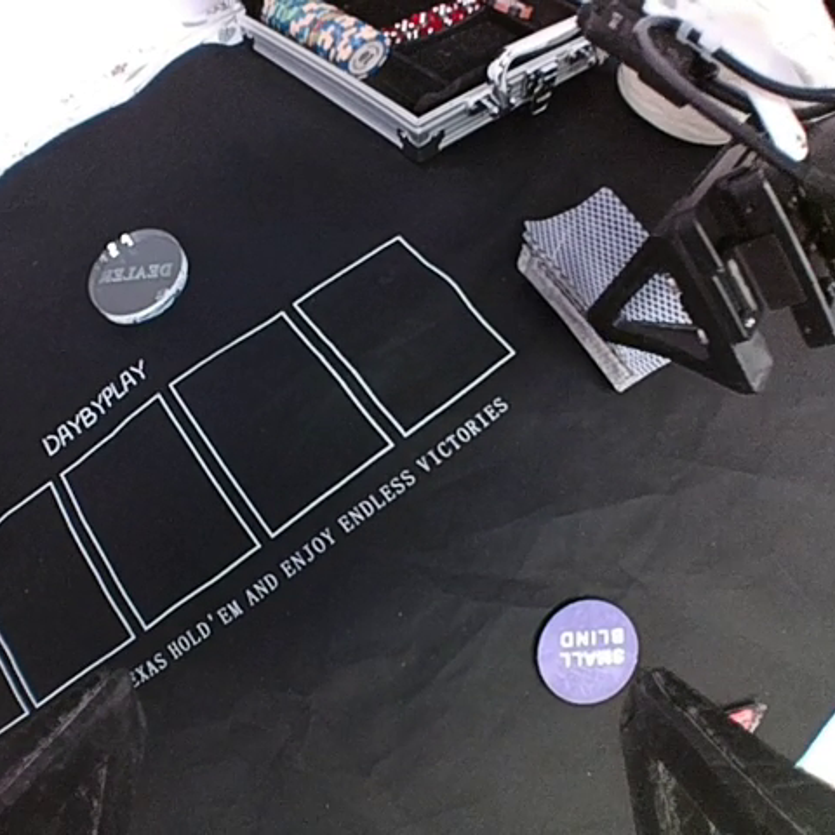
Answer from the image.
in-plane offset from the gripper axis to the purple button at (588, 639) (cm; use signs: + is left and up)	(-9.0, -10.6)
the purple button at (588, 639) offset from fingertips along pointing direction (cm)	10.8
